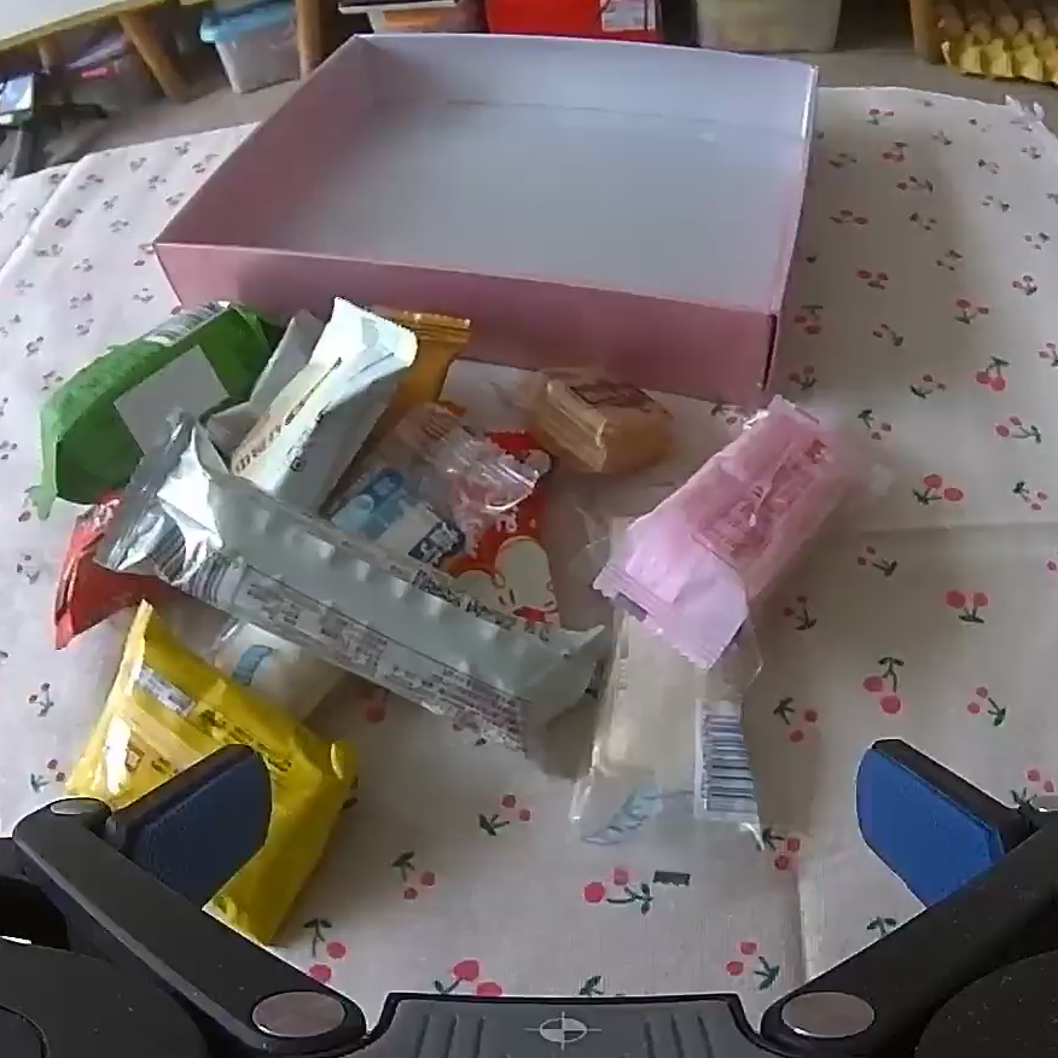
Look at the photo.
Q: Find a silver wrapper and give the pixel. Answer "can't see it" if you can't see it.
A: [370, 596]
Q: Where in the image do you see the pink wrapper, and how far from the camera (in meters)? Answer "can't see it" if you can't see it.
A: [731, 523], 0.238 metres
Q: How far away from the viewer does the cherry-print cloth seen at [1045, 547] sit in meters? Answer "can't see it" if you can't see it.
A: 0.266
Q: Can you see the pink box?
A: yes
